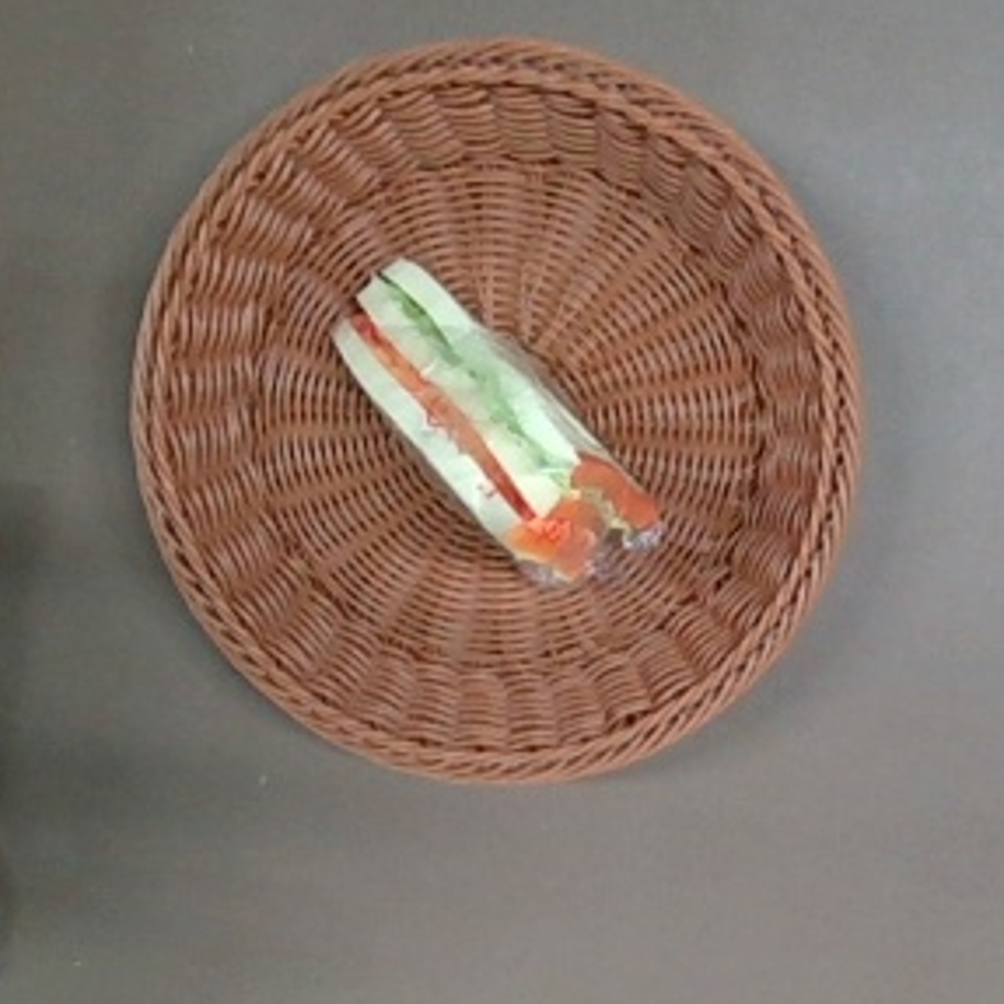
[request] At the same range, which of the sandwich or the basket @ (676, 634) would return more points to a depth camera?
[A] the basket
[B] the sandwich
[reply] A
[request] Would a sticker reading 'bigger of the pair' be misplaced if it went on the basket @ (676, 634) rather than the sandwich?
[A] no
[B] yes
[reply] A
